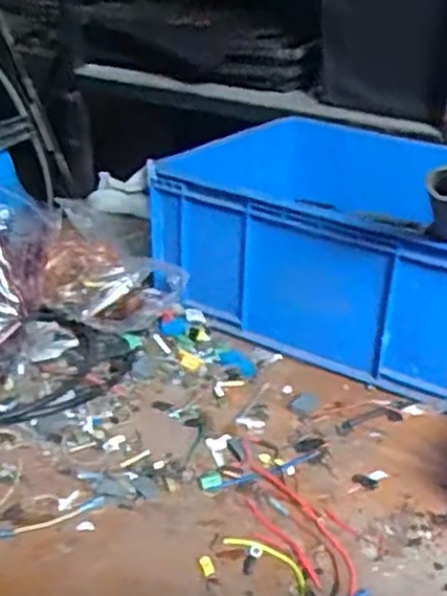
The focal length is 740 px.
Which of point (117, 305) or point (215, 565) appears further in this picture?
point (117, 305)

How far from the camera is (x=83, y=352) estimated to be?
2.855ft

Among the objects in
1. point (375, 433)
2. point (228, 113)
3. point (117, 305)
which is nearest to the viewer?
point (375, 433)

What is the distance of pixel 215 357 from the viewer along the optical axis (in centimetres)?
88.3

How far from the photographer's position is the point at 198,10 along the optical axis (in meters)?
1.418

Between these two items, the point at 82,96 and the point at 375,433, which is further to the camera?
the point at 82,96

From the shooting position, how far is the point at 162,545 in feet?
2.071

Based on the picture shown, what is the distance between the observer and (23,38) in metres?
2.225

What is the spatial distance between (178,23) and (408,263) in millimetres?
930

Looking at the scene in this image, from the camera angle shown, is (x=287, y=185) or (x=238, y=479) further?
(x=287, y=185)

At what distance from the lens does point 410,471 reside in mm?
717

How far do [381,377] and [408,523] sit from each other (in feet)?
0.723

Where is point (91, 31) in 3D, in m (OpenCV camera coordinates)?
(-0.322, -0.651, 1.904)

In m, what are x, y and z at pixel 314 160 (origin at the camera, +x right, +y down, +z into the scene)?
(0.144, -0.215, 1.182)

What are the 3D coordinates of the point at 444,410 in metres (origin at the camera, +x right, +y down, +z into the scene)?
(0.240, 0.121, 0.790)

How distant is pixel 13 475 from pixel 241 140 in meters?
0.637

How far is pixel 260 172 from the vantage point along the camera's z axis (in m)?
1.188

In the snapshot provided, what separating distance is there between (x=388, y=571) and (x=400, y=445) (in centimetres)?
17.4

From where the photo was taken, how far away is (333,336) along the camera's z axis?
34.37 inches

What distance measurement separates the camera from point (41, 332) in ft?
2.895

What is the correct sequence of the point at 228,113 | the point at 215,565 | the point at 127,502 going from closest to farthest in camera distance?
1. the point at 215,565
2. the point at 127,502
3. the point at 228,113

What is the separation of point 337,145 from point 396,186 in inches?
4.46

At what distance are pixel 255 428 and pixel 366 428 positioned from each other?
11.8 cm
